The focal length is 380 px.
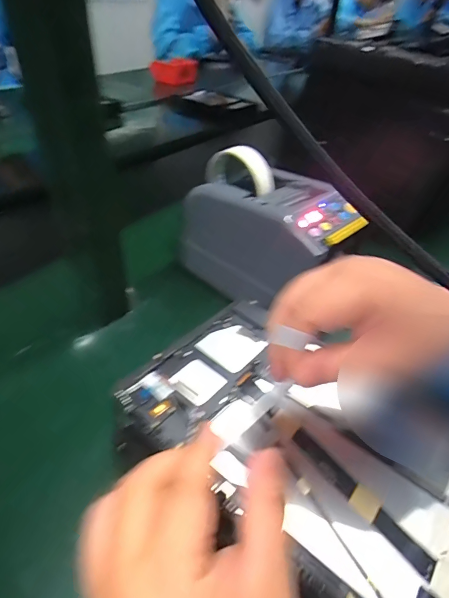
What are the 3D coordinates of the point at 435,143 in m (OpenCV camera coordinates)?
(0.325, -0.239, 0.578)

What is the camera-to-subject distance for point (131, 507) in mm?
157

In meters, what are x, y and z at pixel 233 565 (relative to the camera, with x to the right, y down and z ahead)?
(0.003, 0.100, 0.142)

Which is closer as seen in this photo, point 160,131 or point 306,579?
point 306,579

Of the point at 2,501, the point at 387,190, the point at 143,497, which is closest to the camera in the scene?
the point at 143,497

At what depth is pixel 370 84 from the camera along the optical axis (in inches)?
21.28

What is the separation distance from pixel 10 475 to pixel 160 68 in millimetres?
1580

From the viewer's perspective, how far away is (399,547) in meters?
0.198

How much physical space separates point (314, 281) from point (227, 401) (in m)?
0.109

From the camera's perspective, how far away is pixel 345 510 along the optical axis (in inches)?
8.28

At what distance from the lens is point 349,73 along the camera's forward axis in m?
0.547

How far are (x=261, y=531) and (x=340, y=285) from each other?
114mm

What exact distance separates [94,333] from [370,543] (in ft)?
0.998

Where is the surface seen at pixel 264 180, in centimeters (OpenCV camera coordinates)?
(4.3, -12.9, 40.8)

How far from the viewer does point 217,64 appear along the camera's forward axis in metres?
1.887

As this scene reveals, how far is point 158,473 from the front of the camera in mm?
166

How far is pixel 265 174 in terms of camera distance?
0.411 m

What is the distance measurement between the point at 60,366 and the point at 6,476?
0.103 m

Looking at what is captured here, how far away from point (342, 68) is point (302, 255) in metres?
0.372

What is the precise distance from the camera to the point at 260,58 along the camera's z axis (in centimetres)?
226.8

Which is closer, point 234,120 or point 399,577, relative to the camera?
point 399,577

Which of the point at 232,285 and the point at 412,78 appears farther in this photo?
the point at 412,78

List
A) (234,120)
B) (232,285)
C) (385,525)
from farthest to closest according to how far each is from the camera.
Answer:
(234,120), (232,285), (385,525)
